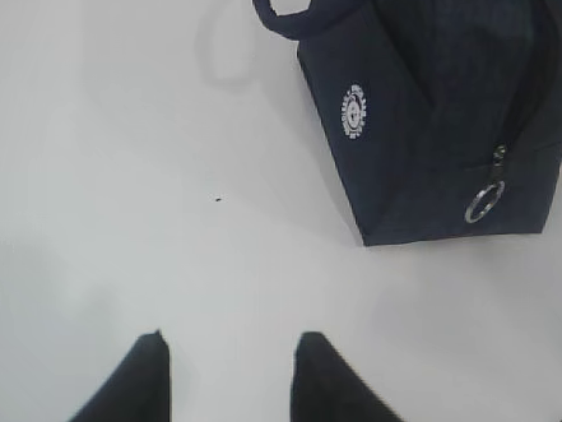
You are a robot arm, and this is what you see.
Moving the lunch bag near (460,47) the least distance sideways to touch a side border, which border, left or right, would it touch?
Right.

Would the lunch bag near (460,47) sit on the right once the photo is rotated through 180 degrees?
No.

